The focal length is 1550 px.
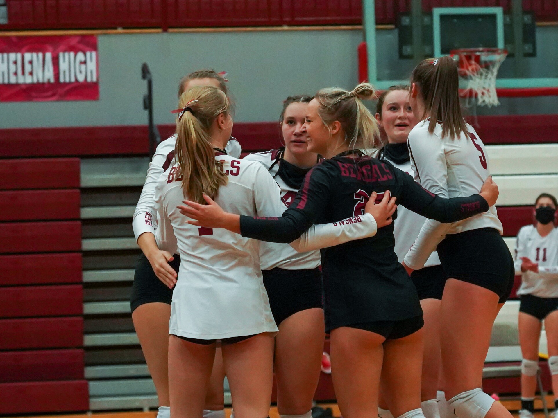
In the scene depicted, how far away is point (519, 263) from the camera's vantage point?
12460 millimetres

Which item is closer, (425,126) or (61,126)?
(425,126)

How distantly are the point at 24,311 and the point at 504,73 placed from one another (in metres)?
5.49

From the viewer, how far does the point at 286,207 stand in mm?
5493

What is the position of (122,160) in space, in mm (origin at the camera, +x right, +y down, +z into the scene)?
(-1591, -489, 15804)

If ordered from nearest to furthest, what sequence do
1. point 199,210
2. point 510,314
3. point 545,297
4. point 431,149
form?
point 199,210 → point 431,149 → point 545,297 → point 510,314

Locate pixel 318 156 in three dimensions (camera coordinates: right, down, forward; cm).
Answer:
(18, -24, 695)

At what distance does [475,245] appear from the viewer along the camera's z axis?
5.94 meters

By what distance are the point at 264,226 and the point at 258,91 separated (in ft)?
39.3

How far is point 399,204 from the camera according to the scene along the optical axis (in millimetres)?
5692

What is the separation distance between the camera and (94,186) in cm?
1555

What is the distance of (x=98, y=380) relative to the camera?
1506cm

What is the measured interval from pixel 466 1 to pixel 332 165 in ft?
37.3

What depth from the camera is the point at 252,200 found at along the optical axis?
212 inches

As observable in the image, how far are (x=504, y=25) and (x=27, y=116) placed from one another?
17.0 ft

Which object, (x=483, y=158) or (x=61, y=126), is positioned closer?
(x=483, y=158)

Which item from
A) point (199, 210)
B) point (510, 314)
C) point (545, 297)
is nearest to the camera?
point (199, 210)

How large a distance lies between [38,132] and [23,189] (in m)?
0.59

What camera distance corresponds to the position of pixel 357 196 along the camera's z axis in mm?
5348

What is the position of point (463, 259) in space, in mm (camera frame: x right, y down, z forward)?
(708, 194, 5950)

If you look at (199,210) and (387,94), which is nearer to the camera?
(199,210)

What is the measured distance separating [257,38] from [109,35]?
5.30 feet

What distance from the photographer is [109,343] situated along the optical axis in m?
14.9
